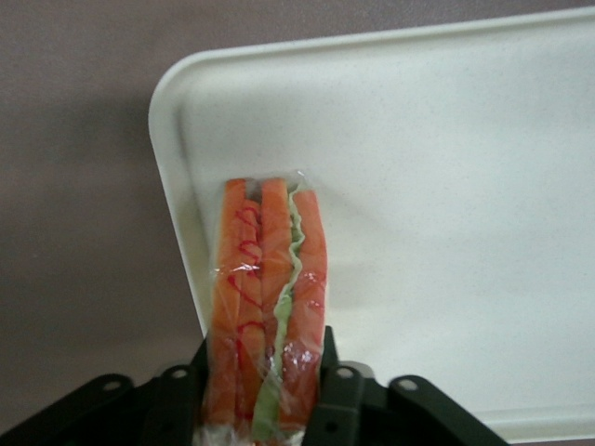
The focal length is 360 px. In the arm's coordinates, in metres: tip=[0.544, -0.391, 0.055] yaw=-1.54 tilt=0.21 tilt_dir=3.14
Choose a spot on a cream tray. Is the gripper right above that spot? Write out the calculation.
Cream tray: pixel (418, 167)
Spot straight below the gripper: (279, 281)
Error right in the image ≈ 0.075 m
Error up in the image ≈ 0.069 m
Image right, in the arm's axes = (cos(yaw), sin(yaw)) = (cos(-1.54), sin(-1.54)) = (0.031, -1.000)
Image up, in the arm's axes = (-sin(yaw), cos(yaw)) = (1.000, 0.031)
Move = error right · image right + error up · image up = 0.075 · (0.031, -1.000) + 0.069 · (1.000, 0.031) = (0.071, -0.073) m
Goal = tip + move = (0.544, -0.391) + (0.071, -0.073) = (0.615, -0.464) m
Distance to move = √(0.071² + (-0.073)²) = 0.102 m
Lined up (within 0.02 m)? 0.102 ≥ 0.02, so no
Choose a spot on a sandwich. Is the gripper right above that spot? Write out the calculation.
Sandwich: pixel (270, 298)
Spot straight below the gripper: (279, 281)
Error right in the image ≈ 0.001 m
Error up in the image ≈ 0.032 m, ignoring height (the point only appears below the landing spot because of the viewpoint)
Image right, in the arm's axes = (cos(yaw), sin(yaw)) = (cos(-1.54), sin(-1.54)) = (0.031, -1.000)
Image up, in the arm's axes = (-sin(yaw), cos(yaw)) = (1.000, 0.031)
Move = error right · image right + error up · image up = 0.001 · (0.031, -1.000) + 0.032 · (1.000, 0.031) = (0.032, 0.000) m
Goal = tip + move = (0.544, -0.391) + (0.032, 0.000) = (0.576, -0.391) m
Distance to move = √(0.032² + 0.000²) = 0.032 m
Lined up (within 0.02 m)? 0.032 ≥ 0.02, so no
